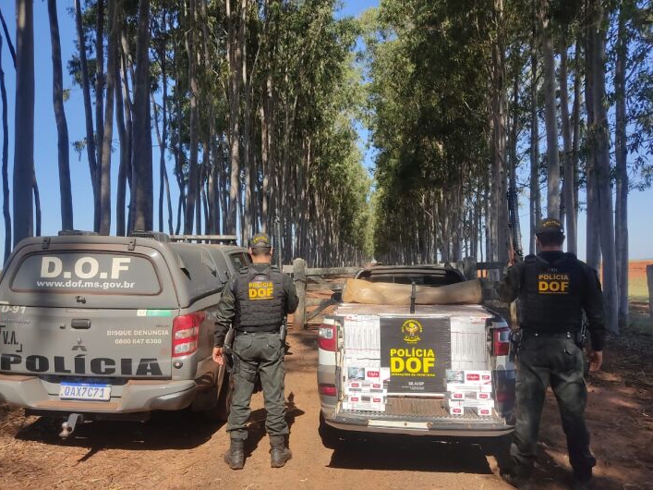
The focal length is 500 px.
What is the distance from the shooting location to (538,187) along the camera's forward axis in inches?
661

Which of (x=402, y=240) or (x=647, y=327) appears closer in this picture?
(x=647, y=327)

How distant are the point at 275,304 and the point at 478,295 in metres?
2.08

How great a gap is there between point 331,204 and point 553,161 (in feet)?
139

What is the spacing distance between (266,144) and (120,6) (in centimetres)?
1239

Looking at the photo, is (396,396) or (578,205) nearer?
(396,396)

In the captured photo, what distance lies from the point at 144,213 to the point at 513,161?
13953mm

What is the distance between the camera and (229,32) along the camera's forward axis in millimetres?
18328

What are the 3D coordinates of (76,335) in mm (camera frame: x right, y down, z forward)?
(-2256, 812, 4481)

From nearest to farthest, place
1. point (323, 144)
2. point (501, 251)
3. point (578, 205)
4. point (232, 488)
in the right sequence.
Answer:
point (232, 488), point (501, 251), point (578, 205), point (323, 144)

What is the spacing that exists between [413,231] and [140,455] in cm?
4489

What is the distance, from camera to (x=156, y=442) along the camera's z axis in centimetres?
521

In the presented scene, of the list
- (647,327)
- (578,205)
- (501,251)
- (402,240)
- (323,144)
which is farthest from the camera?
(402,240)

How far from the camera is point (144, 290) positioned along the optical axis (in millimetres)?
4614

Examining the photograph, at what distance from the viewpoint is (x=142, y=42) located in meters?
12.0

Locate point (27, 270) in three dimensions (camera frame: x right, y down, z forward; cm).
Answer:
(-283, 24, 469)

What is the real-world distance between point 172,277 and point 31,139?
6395 mm

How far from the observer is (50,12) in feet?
48.4

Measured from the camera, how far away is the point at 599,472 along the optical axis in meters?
4.51

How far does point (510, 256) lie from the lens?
523 centimetres

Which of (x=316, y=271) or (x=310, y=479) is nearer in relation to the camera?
(x=310, y=479)

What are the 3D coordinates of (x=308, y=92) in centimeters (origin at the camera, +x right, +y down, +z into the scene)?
(-96, -787, 2593)

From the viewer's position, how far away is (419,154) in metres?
26.7
